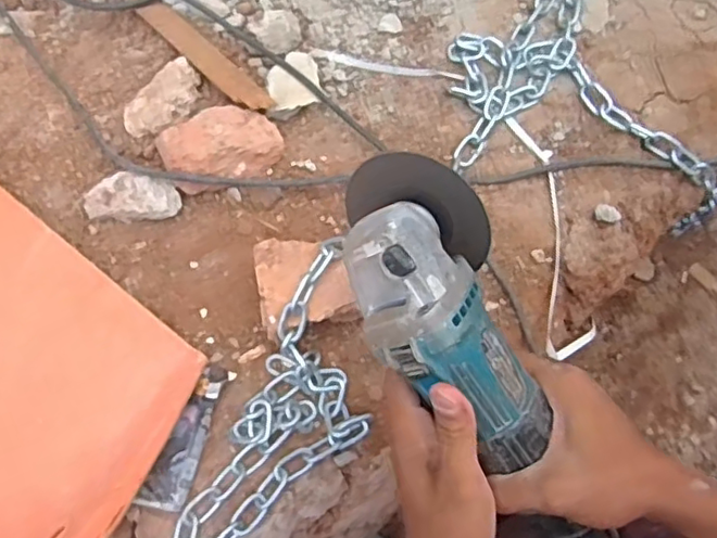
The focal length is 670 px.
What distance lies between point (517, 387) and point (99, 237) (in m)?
0.437

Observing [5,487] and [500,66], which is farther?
[500,66]

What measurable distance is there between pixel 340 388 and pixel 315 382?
2.5cm

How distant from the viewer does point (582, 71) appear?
27.01 inches

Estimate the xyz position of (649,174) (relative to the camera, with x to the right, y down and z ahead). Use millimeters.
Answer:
(296, -97, 685)

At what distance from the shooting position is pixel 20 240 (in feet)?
2.030

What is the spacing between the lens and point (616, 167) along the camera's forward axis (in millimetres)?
681

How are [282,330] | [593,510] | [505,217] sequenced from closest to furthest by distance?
[593,510], [282,330], [505,217]

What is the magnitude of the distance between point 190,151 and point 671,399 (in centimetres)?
114.8

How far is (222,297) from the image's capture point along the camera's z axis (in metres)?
0.636

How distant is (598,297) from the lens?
68.1cm

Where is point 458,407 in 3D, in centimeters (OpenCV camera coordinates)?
(5.4, 7.5, 36.2)

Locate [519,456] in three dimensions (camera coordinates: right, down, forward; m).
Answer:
(0.099, 0.115, 0.412)

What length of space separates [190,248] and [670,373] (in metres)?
1.089

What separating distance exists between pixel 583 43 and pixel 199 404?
1.743ft

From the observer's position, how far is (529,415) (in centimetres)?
40.9

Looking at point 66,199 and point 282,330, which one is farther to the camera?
point 66,199

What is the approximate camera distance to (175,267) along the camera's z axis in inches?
25.39

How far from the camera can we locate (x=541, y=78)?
69.1cm

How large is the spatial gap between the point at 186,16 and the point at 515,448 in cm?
52.5

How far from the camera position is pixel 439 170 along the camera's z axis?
1.332ft

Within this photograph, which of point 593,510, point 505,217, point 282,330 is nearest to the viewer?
point 593,510

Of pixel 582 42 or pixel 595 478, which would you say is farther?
pixel 582 42
